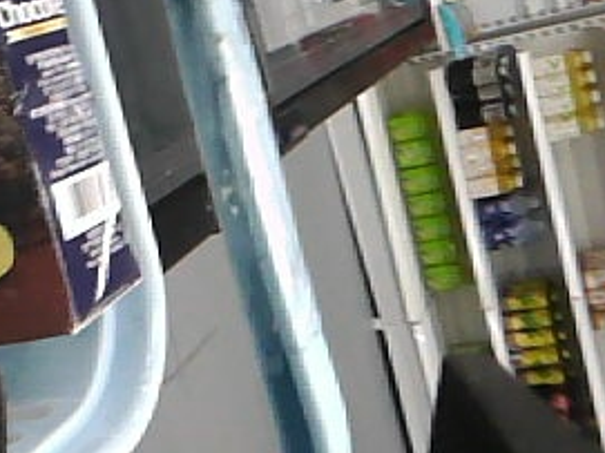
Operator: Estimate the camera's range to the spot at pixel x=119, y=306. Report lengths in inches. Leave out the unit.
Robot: 13.1
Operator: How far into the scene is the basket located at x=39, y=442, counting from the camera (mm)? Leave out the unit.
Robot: 301
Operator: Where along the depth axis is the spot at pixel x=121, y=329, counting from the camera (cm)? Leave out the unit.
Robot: 33.4
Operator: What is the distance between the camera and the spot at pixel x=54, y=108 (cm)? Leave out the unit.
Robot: 29.1
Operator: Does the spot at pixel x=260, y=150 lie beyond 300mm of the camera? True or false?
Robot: False
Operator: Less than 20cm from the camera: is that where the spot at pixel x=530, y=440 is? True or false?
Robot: True
